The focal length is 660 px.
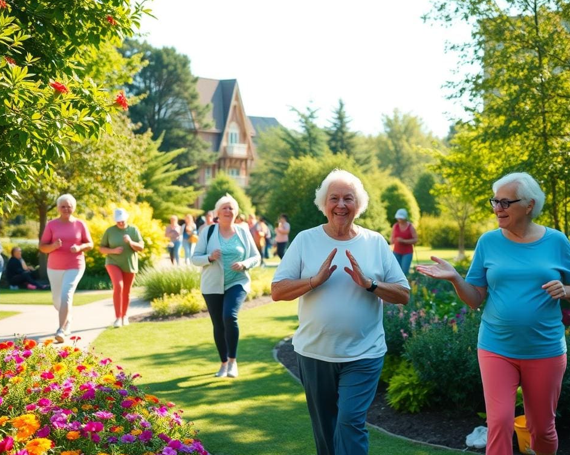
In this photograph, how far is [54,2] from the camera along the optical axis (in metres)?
5.63

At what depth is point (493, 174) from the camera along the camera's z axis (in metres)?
14.2

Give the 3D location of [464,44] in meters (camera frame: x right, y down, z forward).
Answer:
(3.17, -3.24, 11.61)

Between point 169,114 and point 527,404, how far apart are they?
56845 mm

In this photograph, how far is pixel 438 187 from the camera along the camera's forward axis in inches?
737

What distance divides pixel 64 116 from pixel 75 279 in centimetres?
528

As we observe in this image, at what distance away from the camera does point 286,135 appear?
192 feet

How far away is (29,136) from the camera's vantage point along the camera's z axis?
470 cm

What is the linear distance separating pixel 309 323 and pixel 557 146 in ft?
25.0

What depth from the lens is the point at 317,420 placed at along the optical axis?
425cm

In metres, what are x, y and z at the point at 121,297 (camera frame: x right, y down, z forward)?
(-2.82, 1.20, 11.33)

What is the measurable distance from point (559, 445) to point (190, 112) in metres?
57.5

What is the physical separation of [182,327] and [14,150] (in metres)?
7.18

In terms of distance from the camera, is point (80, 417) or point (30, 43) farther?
point (30, 43)

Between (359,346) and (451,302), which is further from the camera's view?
(451,302)

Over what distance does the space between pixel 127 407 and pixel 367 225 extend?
25.1m

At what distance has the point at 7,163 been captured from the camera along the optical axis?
529cm

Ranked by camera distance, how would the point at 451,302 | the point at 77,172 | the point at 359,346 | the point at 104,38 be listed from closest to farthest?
1. the point at 359,346
2. the point at 104,38
3. the point at 451,302
4. the point at 77,172

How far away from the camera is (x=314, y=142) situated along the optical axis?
191 feet

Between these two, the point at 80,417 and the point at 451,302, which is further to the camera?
the point at 451,302

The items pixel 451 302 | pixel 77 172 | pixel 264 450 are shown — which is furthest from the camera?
pixel 77 172

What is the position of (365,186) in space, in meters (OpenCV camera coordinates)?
(3.56, -1.83, 29.08)

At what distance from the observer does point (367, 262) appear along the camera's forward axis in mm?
4213
